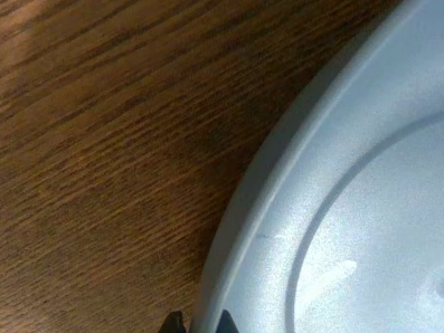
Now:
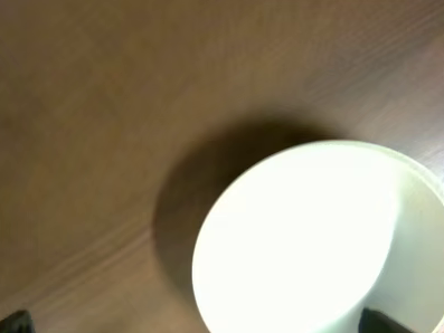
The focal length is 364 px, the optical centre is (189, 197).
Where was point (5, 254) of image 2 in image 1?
out of view
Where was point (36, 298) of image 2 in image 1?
out of view
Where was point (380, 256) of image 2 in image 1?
out of view
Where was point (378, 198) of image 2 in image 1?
out of view
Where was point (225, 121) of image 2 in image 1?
out of view
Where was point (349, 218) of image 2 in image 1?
out of view
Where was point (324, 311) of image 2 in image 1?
out of view
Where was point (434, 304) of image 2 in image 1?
out of view
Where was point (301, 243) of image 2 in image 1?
out of view
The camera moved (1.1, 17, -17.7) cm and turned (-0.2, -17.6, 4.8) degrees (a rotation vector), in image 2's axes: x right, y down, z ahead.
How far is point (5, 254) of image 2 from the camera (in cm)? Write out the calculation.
Same point in image 1: out of view, so can't triangulate
Depth ≈ 34.8 cm
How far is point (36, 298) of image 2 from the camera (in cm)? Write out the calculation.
Same point in image 1: out of view, so can't triangulate
Depth ≈ 35.7 cm
